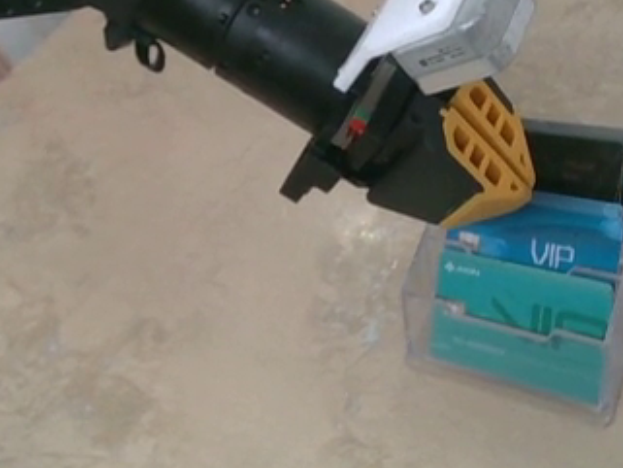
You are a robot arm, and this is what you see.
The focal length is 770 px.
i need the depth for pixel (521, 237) I'd estimate 39.4 cm.
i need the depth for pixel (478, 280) I'd estimate 39.2 cm.
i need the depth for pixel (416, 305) I'd estimate 40.6 cm.
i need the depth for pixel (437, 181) I'd estimate 33.4 cm.
